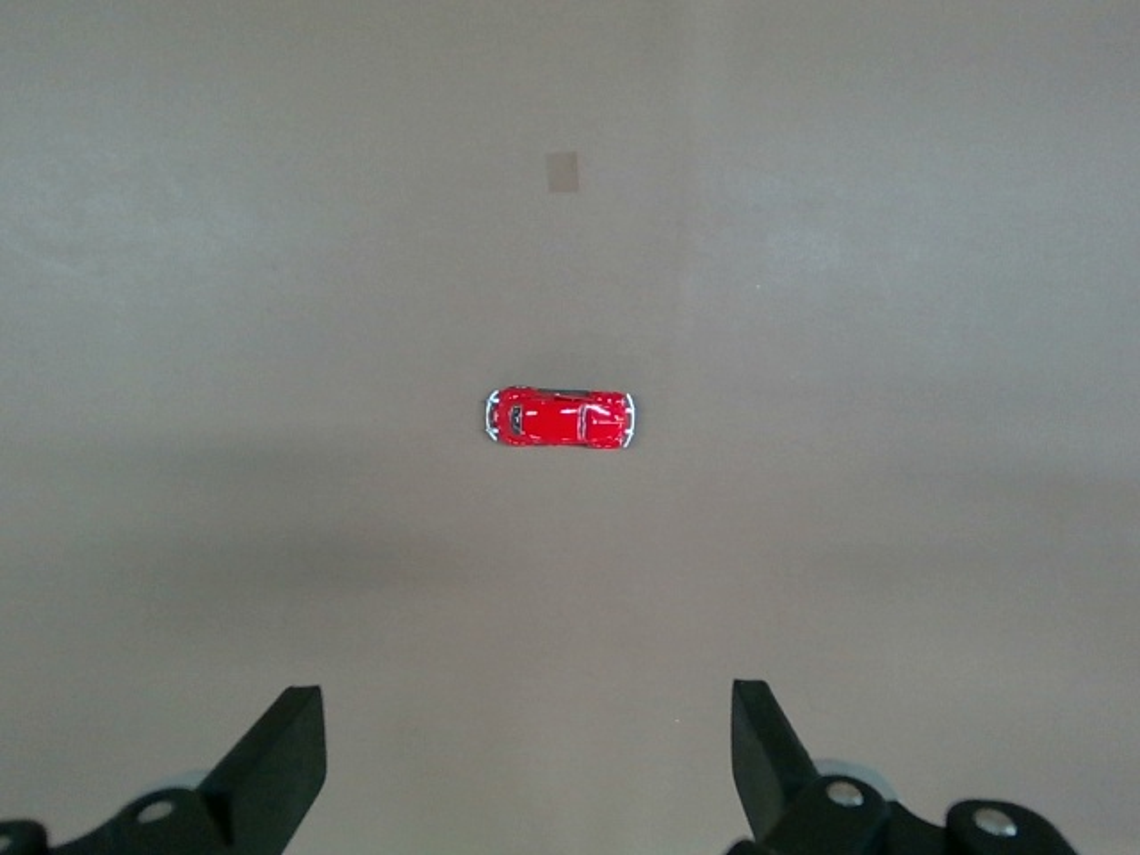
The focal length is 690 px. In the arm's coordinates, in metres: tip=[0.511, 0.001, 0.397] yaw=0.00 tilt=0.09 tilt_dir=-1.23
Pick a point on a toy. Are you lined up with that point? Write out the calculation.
Toy: at (560, 419)
Spot straight below the gripper: (547, 431)
Offset right in the picture ≈ 0.011 m
Offset up in the picture ≈ 0.009 m
Picture right, in the arm's axes = (cos(yaw), sin(yaw)) = (cos(0.00), sin(0.00)) = (1.000, 0.000)
Picture up, in the arm's axes = (-sin(yaw), cos(yaw)) = (0.000, 1.000)
Move = offset right × picture right + offset up × picture up = 0.011 × (1.000, 0.000) + 0.009 × (0.000, 1.000) = (0.011, 0.009) m
Target = tip + move = (0.511, 0.001) + (0.011, 0.009) = (0.522, 0.010) m
Distance to move = √(0.011² + 0.009²) = 0.014 m
Lined up (within 0.02 m)? 0.014 < 0.02, so yes
